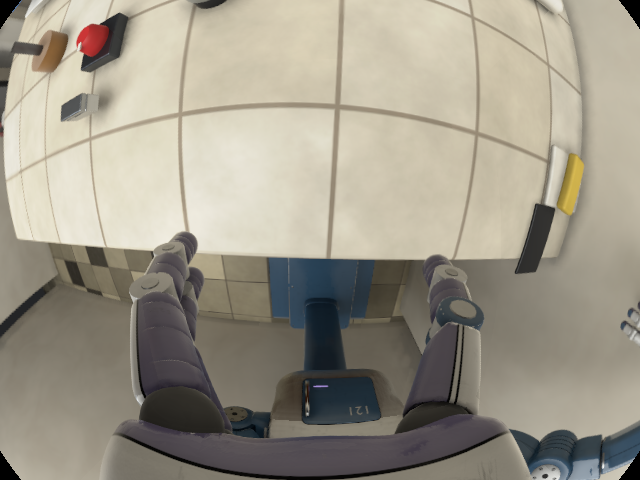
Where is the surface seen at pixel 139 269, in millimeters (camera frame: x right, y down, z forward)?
(-1321, 216, 1322)

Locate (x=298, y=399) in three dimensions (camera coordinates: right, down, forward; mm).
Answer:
(-45, 332, 400)

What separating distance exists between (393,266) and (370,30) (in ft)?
4.241

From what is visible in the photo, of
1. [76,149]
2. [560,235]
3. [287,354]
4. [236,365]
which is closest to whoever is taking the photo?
[76,149]

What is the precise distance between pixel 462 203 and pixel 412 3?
0.330m

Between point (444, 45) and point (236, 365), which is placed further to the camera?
point (236, 365)

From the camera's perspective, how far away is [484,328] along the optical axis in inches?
25.60

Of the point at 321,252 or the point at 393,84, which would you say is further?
the point at 321,252

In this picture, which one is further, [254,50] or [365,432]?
[365,432]

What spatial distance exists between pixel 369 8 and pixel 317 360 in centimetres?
93.2

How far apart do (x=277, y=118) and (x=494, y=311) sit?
0.847 meters

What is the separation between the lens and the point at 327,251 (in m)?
0.339

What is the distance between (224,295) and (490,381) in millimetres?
1509

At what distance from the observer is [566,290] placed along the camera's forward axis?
1.088 feet

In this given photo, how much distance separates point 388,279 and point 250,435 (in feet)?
4.037

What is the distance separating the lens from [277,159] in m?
0.286

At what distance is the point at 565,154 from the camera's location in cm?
26.1

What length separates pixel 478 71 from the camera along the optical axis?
9.14 inches

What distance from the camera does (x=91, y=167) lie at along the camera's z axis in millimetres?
261

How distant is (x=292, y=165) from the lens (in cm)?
29.0

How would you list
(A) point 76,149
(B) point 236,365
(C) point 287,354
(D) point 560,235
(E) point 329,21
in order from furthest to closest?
(C) point 287,354 > (B) point 236,365 > (D) point 560,235 > (A) point 76,149 > (E) point 329,21

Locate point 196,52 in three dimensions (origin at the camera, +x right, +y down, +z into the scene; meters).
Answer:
(-0.174, -0.264, 0.216)

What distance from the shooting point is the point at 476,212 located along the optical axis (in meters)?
0.322
